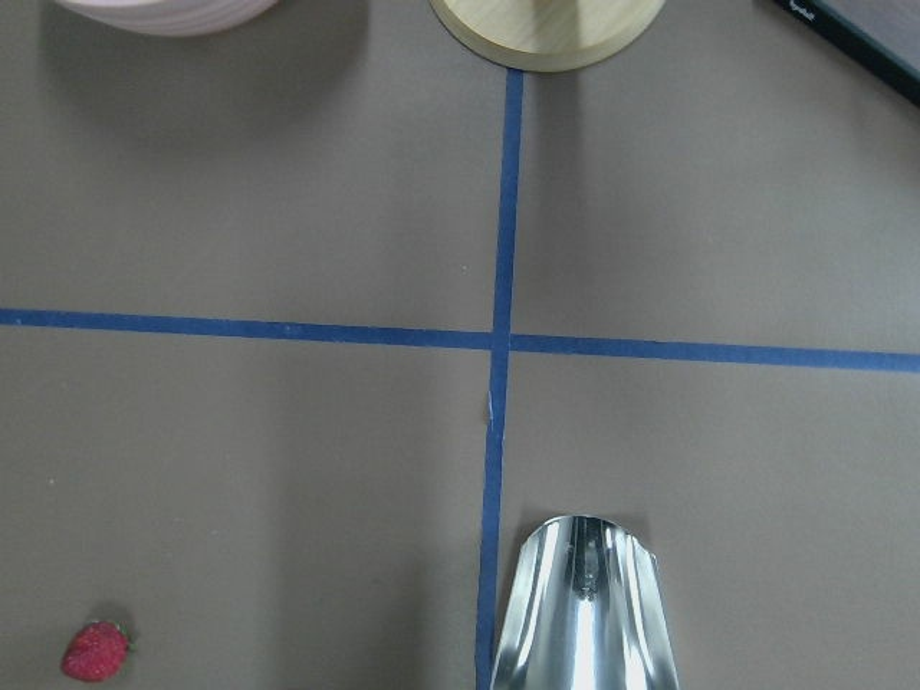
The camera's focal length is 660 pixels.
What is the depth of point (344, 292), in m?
0.391
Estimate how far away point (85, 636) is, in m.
0.370
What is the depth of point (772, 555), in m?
0.369
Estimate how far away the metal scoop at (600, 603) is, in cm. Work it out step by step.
Real size: about 8.2 cm
Edge pixels: (509, 603), (661, 603)
Size in the image = 661 - 509 = 152 px
Distance = focal length * real size / size in the image = 660 * 8.2 / 152 = 35.6 cm
